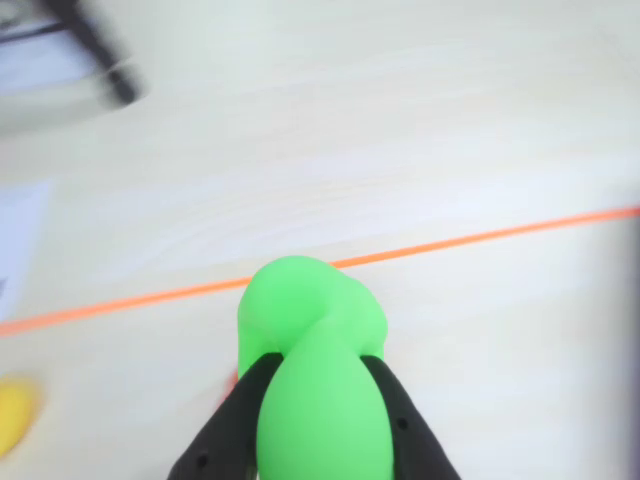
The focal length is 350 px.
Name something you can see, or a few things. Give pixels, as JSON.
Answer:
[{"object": "green duck", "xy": [309, 370]}]

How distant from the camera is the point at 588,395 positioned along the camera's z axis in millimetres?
231

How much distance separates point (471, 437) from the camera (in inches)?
8.91

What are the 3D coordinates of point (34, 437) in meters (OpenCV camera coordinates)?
(-0.199, 0.135, 0.267)

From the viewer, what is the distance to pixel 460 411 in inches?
9.27

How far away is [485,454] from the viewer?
0.220 metres

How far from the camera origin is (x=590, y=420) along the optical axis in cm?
22.2

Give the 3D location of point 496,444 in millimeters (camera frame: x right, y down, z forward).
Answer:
(131, 116, 222)

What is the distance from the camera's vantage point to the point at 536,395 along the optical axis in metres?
0.235

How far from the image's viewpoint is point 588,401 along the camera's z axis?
22.9cm

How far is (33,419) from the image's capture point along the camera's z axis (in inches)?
10.82
